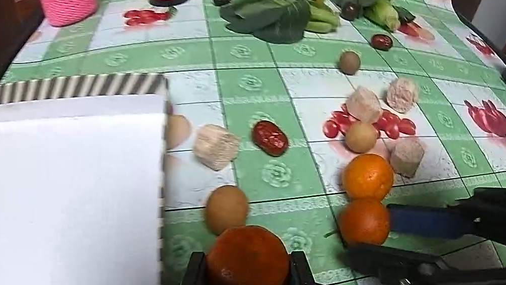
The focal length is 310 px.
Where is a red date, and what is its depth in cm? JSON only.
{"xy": [266, 132], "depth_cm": 21.0}
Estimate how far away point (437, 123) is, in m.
0.261
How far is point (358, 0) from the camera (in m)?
0.358
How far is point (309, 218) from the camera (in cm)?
19.2
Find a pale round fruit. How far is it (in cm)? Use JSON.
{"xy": [226, 205], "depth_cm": 16.8}
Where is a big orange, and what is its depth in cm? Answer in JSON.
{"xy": [246, 262], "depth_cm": 10.4}
